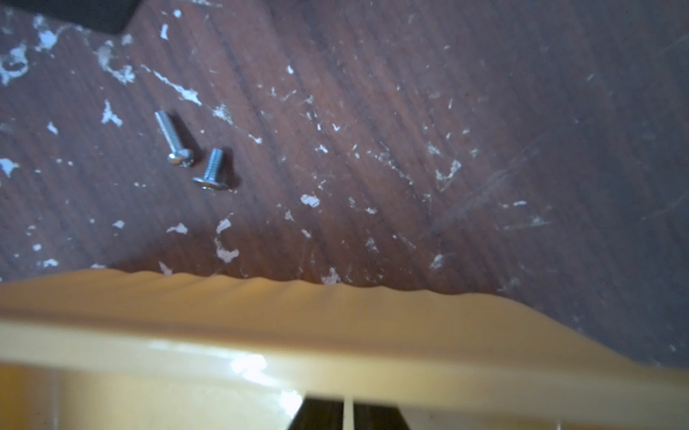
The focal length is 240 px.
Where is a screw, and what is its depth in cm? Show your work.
Location: (180, 157)
Edges: (158, 123), (187, 166)
Apparent size = √((187 − 158)² + (166 − 123)²) = 52 px
Real size ≈ 2.1 cm
Distance = focal length × real size / apparent size = 240 × 2.1 / 52 = 9.7 cm
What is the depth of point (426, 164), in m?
0.09
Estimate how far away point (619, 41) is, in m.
0.09
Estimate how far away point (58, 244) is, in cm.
10.8
